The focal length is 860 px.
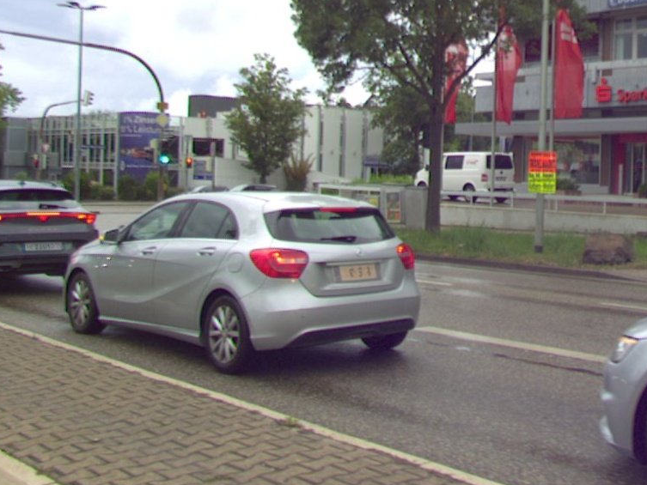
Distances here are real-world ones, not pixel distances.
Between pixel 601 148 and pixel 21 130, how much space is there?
6294cm

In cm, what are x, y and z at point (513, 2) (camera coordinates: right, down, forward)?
(473, -588, 2078)

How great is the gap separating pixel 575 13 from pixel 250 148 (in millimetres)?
48529

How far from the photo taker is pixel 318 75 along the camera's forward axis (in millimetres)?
22600

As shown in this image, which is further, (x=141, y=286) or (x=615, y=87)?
(x=615, y=87)

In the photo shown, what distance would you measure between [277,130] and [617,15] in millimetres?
37280

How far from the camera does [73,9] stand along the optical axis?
45.8 m

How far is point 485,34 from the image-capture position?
60.7 ft

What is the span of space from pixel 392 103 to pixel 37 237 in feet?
202

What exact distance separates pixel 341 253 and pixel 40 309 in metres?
5.60

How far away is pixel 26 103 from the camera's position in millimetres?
82650

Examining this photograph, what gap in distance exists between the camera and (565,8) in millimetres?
20602

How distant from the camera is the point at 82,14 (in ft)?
152

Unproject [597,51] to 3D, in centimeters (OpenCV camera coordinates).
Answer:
(1156, -785, 3458)

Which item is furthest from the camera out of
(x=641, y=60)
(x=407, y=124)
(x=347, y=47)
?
(x=407, y=124)

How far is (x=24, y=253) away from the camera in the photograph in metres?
12.5

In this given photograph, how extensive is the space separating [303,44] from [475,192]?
13793 mm

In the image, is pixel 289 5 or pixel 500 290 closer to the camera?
pixel 500 290

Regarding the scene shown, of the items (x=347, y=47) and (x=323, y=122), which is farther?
(x=323, y=122)

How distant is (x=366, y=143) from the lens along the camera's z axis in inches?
3118

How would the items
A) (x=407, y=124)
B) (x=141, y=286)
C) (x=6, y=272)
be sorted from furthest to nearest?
(x=407, y=124) > (x=6, y=272) > (x=141, y=286)

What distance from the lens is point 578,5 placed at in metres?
21.3

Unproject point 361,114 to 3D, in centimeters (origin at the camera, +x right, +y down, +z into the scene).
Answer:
(355, -1130, 7860)
